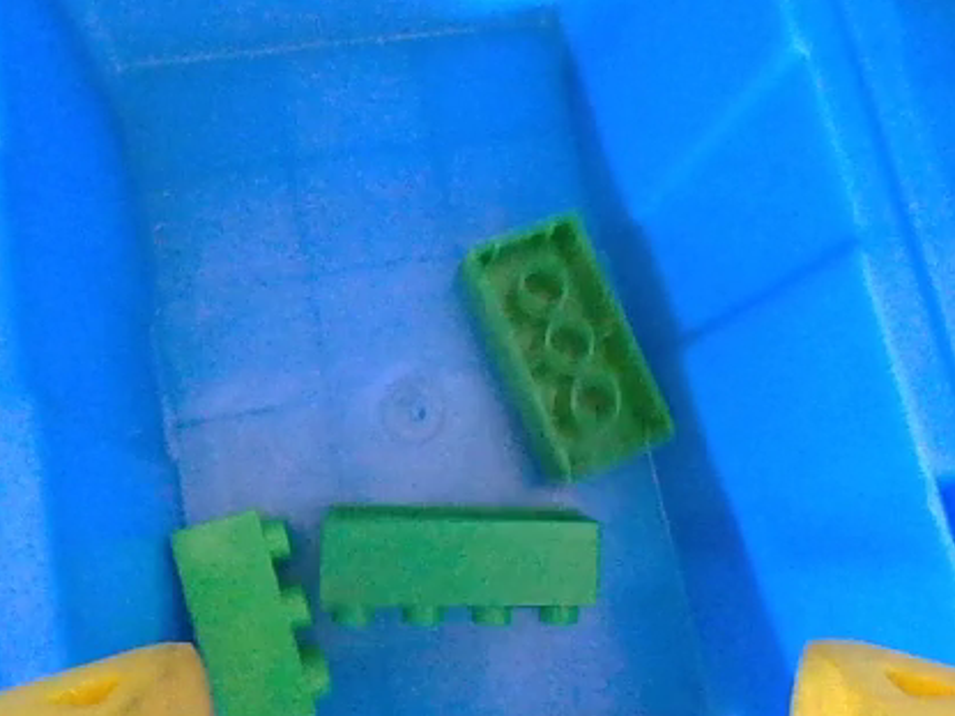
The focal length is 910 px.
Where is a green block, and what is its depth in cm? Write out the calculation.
Pixel: (548, 314)
Edges: (517, 234), (615, 464)
Size in the image = √((615 − 517)² + (464 − 234)²) = 250 px
Actual size ≈ 6.4 cm
Depth = focal length × actual size ÷ size in the image = 910 × 6.4 ÷ 250 = 23.3 cm
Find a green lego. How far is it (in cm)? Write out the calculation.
Pixel: (417, 560)
Edges: (323, 566), (597, 566)
Size in the image = 597 − 323 = 274 px
Actual size ≈ 6.0 cm
Depth = focal length × actual size ÷ size in the image = 910 × 6.0 ÷ 274 = 19.9 cm
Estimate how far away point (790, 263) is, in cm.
17.3
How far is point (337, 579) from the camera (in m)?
0.198
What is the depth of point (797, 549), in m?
0.187
